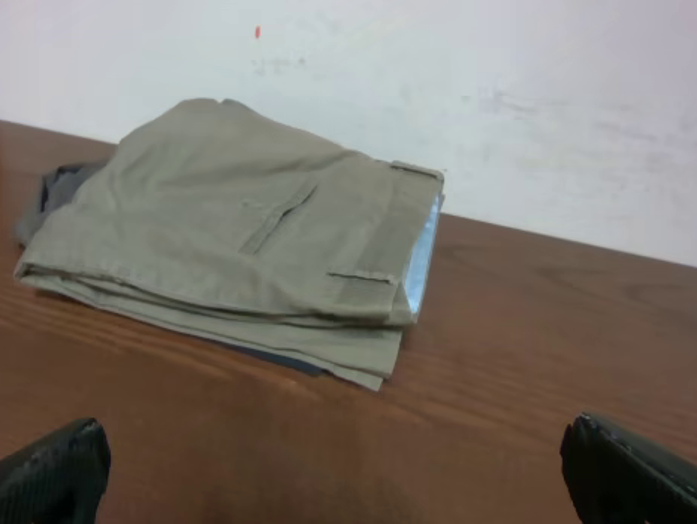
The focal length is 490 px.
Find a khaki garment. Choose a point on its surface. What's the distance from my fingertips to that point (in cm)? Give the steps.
Where the fingertips would meet: pixel (331, 442), depth: about 9.5 cm
Khaki garment: pixel (235, 234), depth: about 36.9 cm
Forward = object depth - fingertip depth = 36.9 - 9.5 = 27.4 cm
Right of the fingertips: about -7.6 cm
Down from the fingertips: about -6.1 cm
Total distance = sqrt(forward^2 + right^2 + down^2) = sqrt(27.4^2 + (-7.6)^2 + (-6.1)^2) = 29.1 cm
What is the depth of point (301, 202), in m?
0.42
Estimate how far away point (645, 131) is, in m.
0.52
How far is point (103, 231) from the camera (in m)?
0.35
